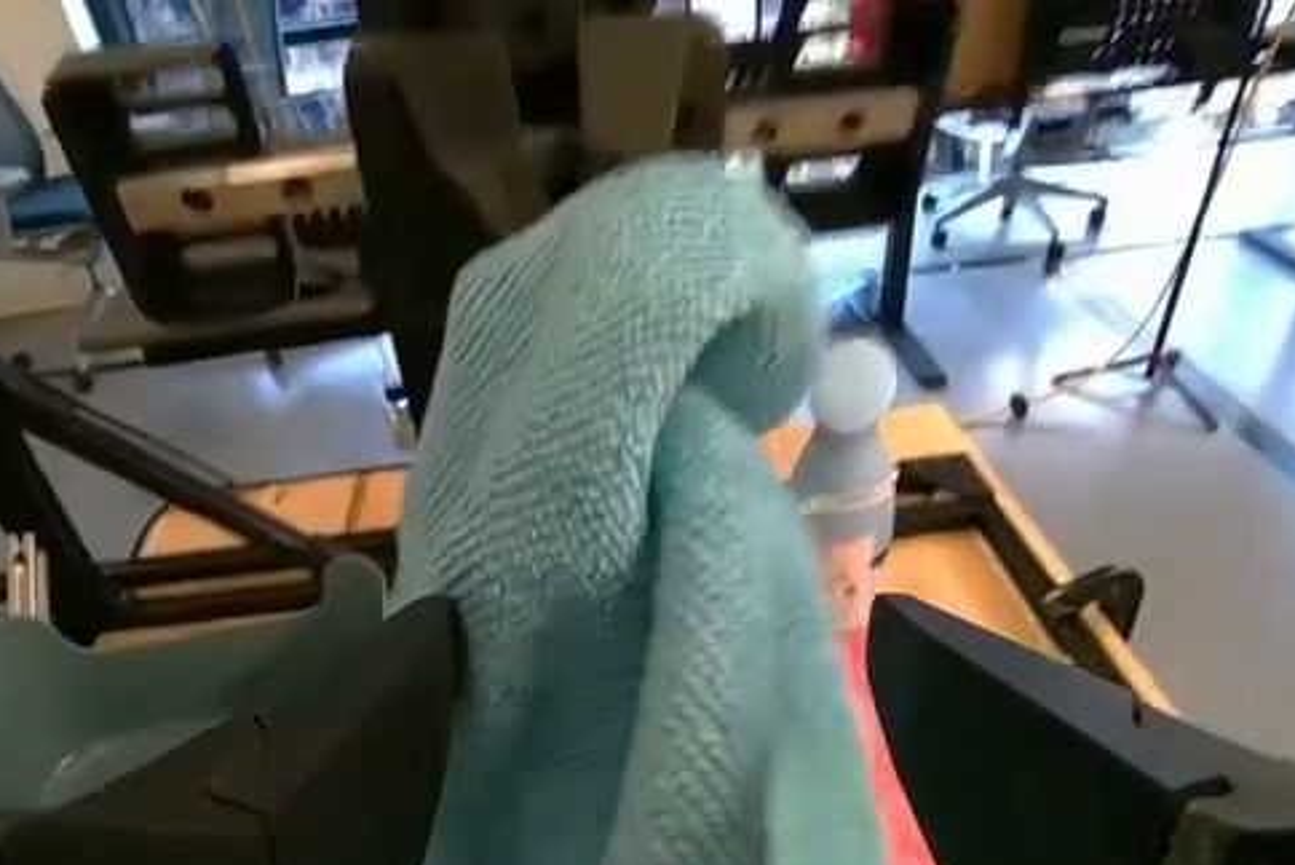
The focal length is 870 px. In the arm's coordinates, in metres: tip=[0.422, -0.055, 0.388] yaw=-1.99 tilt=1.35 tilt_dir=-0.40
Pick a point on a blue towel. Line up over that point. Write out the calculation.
Blue towel: at (630, 536)
Spot straight below the gripper: (676, 628)
Offset right in the image: about -0.005 m
Offset up in the image: about -0.002 m
Image right, in the arm's axes = (cos(yaw), sin(yaw)) = (cos(-1.99), sin(-1.99)) = (-0.407, -0.913)
Image up, in the arm's axes = (-sin(yaw), cos(yaw)) = (0.913, -0.407)
Move = offset right * image right + offset up * image up = -0.005 * (-0.407, -0.913) + (-0.002) * (0.913, -0.407) = (0.000, 0.005) m
New position = tip + move = (0.422, -0.055) + (0.000, 0.005) = (0.422, -0.050) m
Distance to move = sqrt(0.000^2 + 0.005^2) = 0.005 m
Lined up already (within 0.02 m)? 0.005 < 0.02, so yes
